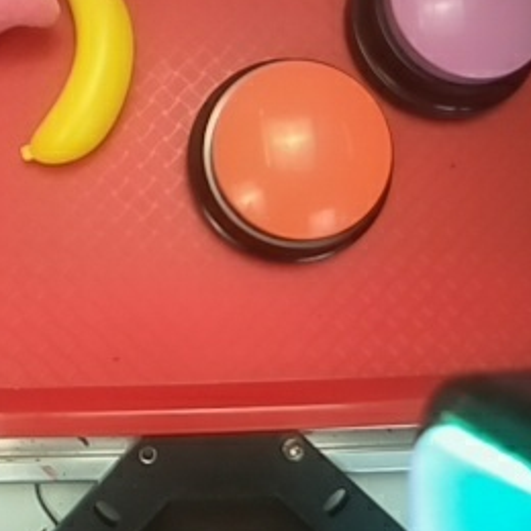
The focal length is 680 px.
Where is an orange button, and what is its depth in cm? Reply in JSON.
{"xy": [291, 152], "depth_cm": 26.2}
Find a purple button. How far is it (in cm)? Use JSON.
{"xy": [460, 7], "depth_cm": 26.6}
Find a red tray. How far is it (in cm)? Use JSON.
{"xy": [166, 358], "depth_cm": 28.9}
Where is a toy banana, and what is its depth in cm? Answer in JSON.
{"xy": [84, 62], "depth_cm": 28.0}
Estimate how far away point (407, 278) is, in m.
0.293
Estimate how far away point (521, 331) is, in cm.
29.2
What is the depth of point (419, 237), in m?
0.294
